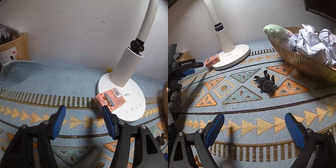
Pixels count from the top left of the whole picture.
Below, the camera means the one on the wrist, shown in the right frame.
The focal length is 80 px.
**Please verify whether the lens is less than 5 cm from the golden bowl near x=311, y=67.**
no

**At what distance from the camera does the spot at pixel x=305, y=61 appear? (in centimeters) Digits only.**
8.8

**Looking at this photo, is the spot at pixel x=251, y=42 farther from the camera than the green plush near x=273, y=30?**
yes

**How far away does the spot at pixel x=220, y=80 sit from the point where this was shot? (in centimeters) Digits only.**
21.4

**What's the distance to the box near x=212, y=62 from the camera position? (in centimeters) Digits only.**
25.5

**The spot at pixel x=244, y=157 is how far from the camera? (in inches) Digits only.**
3.2

